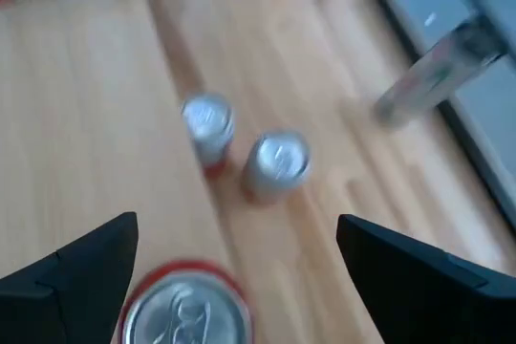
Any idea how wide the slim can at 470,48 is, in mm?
53

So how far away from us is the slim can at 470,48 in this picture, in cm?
31.7

